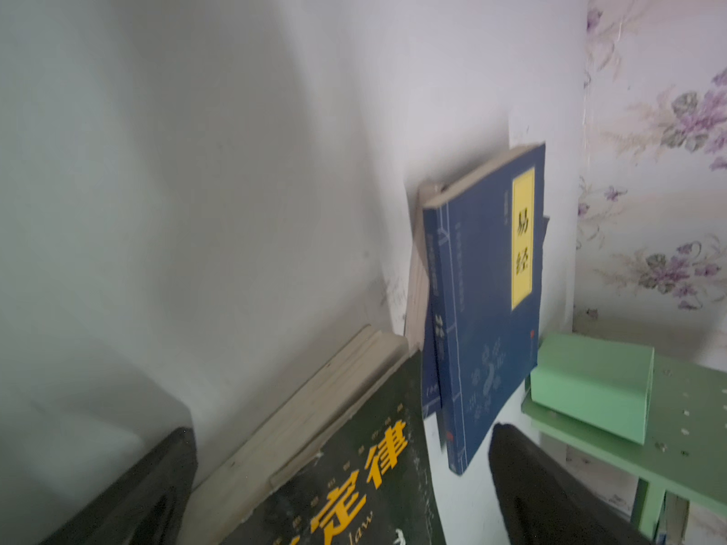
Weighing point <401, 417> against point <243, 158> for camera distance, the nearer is point <243, 158>.
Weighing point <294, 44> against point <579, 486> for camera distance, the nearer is point <579, 486>.
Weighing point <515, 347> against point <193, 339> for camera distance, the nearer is point <193, 339>.
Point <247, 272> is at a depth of 3.8 inches.
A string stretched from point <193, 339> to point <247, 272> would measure 1.0 inches.
